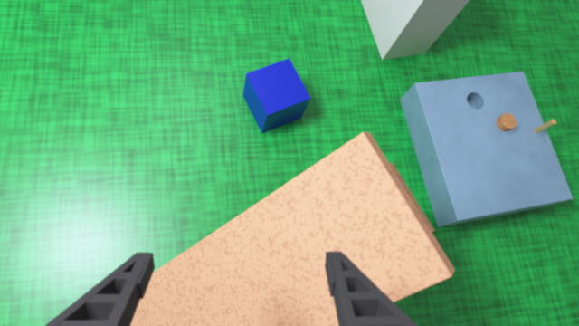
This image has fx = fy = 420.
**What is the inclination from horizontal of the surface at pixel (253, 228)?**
42°

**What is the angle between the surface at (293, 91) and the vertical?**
90°

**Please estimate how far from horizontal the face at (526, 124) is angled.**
0°

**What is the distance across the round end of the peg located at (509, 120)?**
1.7 centimetres

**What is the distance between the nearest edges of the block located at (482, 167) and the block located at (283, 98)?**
11.3 centimetres

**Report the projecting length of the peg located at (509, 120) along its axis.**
0.8 centimetres

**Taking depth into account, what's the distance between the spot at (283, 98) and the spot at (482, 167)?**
20.3 centimetres

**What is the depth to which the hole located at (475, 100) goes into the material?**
1.4 centimetres

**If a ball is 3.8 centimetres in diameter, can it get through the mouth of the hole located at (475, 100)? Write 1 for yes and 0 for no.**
0

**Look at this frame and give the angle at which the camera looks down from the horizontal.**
70°

